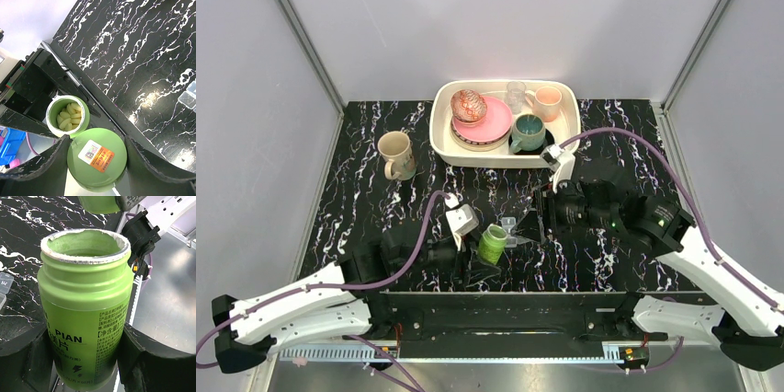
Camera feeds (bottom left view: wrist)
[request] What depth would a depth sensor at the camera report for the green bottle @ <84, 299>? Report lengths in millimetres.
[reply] 71 mm
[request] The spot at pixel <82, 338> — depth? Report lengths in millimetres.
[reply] 85 mm
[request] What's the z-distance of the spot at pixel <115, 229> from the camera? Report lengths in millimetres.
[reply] 574 mm
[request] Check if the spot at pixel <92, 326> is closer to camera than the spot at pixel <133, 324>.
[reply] Yes
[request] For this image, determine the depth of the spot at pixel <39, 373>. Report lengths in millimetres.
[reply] 89 mm
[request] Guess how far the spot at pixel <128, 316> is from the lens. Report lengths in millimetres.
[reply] 445 mm
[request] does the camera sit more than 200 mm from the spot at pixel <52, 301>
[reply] No
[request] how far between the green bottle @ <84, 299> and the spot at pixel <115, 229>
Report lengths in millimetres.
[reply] 554 mm
